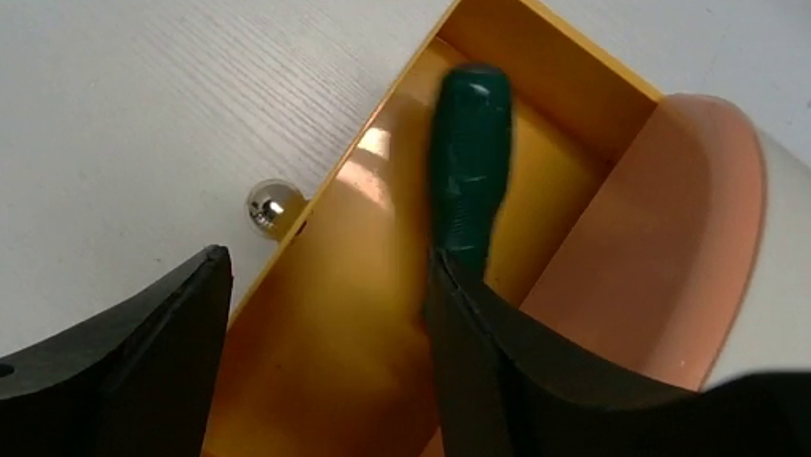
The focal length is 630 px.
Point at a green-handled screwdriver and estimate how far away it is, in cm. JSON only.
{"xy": [466, 163], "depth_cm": 24.6}
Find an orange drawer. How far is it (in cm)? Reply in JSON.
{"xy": [321, 341], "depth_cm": 27.3}
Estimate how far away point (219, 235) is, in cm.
36.7
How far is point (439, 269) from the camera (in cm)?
13.1
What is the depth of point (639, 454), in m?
0.047
